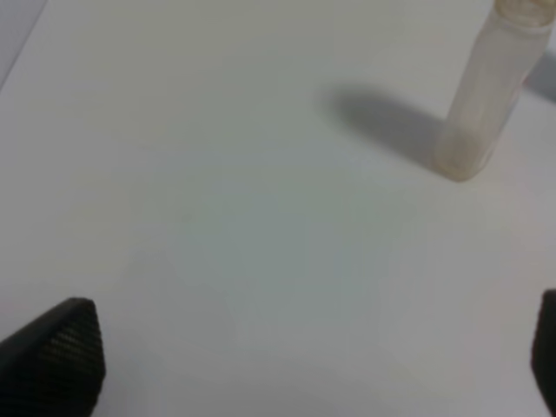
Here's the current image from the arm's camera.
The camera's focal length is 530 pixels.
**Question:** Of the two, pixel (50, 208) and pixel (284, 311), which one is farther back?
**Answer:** pixel (50, 208)

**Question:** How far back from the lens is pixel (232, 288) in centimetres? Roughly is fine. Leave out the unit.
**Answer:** 33

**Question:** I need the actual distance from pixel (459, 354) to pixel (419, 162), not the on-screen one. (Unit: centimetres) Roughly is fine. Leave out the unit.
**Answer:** 16

